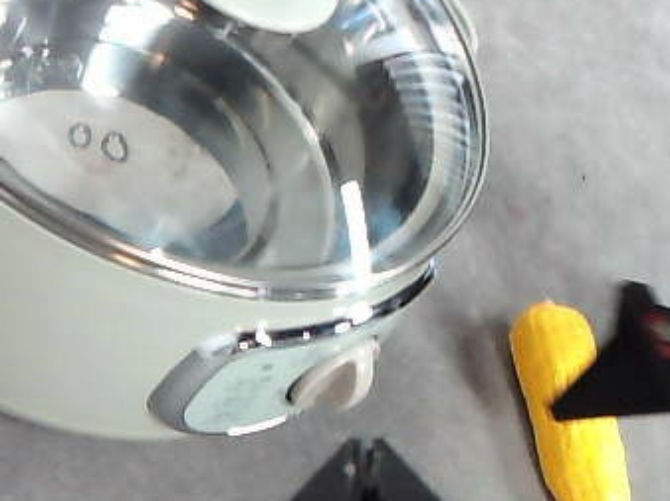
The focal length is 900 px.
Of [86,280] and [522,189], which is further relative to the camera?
[522,189]

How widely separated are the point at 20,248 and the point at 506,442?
0.297 metres

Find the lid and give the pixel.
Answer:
[155,48]

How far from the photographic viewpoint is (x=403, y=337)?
0.481m

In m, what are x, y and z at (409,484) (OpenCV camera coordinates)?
(0.009, 0.029, 0.109)

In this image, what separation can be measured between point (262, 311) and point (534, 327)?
0.251 meters

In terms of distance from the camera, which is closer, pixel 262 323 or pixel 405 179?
pixel 262 323

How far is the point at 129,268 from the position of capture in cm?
26.2

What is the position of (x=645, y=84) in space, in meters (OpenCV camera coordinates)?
(0.261, -0.140, 0.759)

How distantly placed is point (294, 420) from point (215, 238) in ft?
0.305

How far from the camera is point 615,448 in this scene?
1.516 feet

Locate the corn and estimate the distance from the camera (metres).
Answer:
(571, 450), 0.457 metres

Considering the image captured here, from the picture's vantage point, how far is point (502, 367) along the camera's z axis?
50.4 cm

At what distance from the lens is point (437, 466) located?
445mm

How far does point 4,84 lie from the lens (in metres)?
0.383

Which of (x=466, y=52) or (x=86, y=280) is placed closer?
(x=86, y=280)

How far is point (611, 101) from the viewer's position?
717 mm

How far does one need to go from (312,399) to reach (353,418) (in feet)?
0.348

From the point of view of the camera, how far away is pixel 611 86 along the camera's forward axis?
0.731 metres
